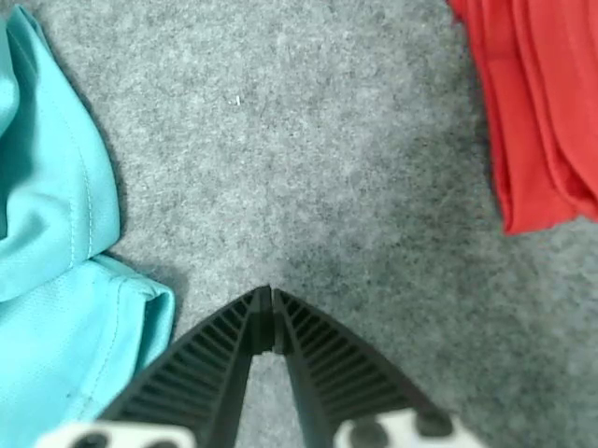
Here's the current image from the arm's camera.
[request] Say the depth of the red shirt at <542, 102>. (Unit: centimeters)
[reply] 12.8 cm
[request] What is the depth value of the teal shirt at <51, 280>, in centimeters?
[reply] 14.9 cm
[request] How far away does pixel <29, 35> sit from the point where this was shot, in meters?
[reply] 0.168 m
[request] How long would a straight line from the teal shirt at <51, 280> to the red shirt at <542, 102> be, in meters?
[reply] 0.171 m
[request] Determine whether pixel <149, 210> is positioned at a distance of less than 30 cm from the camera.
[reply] Yes
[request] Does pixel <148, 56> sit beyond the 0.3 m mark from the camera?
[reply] No
